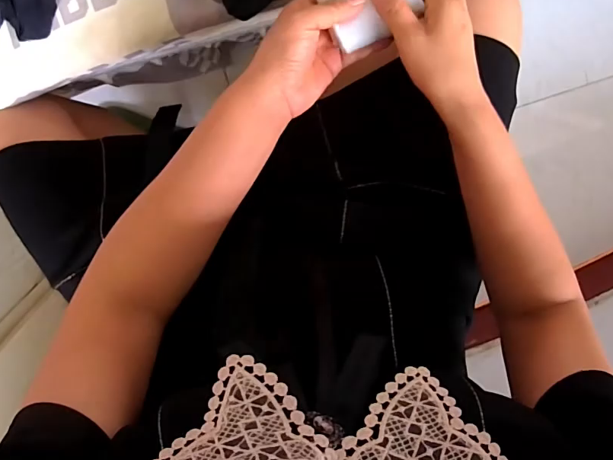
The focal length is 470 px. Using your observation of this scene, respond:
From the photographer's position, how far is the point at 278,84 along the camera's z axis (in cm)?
34.5

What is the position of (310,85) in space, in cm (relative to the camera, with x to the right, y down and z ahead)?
(0.4, -11.7, 36.9)

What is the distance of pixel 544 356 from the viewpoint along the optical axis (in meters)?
0.311

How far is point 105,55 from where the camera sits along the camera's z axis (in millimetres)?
446

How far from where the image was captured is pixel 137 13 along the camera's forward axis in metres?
0.417

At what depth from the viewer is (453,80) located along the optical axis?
1.078 ft

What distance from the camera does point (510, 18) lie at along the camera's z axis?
0.450m

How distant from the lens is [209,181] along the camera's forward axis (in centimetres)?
35.0

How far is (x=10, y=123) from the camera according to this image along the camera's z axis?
473 millimetres

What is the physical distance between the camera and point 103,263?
0.326 metres

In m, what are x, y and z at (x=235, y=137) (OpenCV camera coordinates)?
(-0.054, -0.069, 0.348)

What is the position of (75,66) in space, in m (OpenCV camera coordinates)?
(-0.256, -0.173, 0.451)
